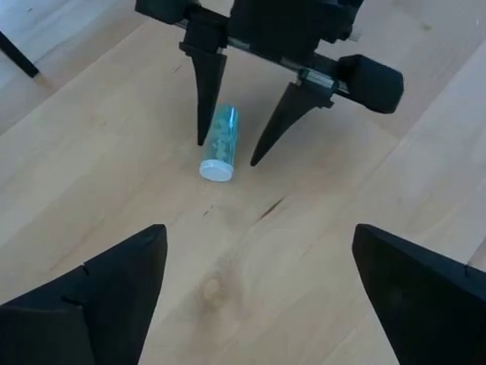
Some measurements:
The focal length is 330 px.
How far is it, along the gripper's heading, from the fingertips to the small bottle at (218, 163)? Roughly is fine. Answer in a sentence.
Along the tool axis, the small bottle at (218, 163) sits beyond the tool tip by 0.16 metres.
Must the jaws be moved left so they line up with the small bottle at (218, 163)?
Yes
